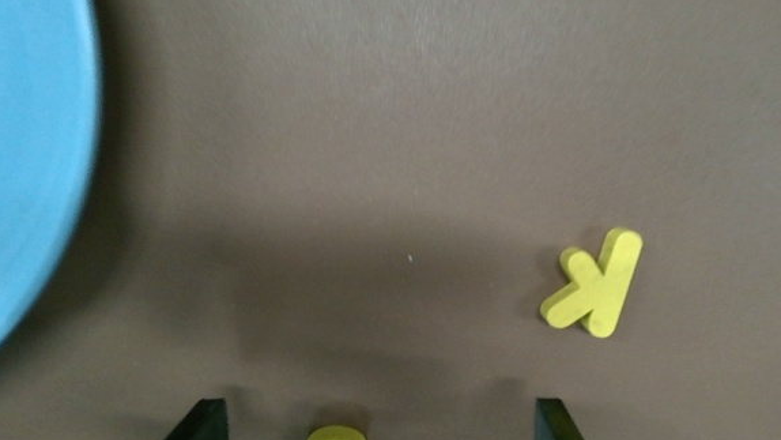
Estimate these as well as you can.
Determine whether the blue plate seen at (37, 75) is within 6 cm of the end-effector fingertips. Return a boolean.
False
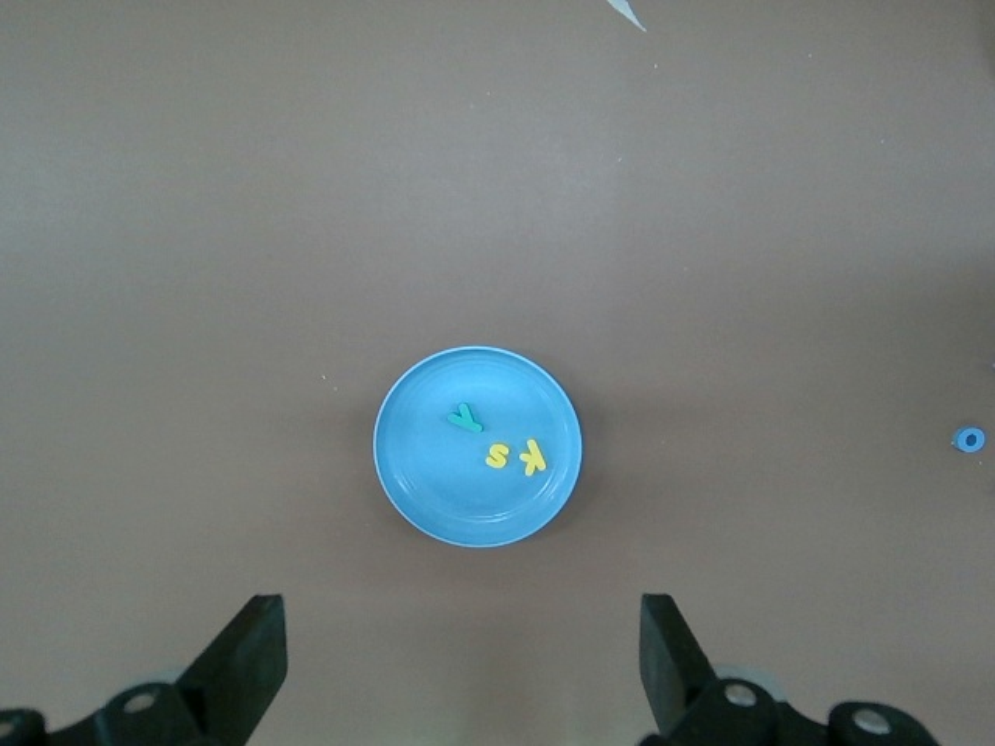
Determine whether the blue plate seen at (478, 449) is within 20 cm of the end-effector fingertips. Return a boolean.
False
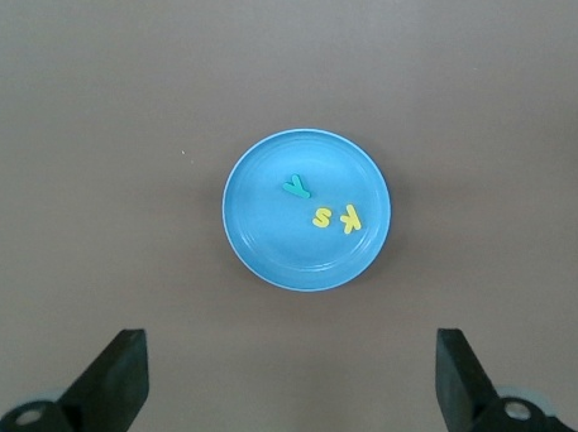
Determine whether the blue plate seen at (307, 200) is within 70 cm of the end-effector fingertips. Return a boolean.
True
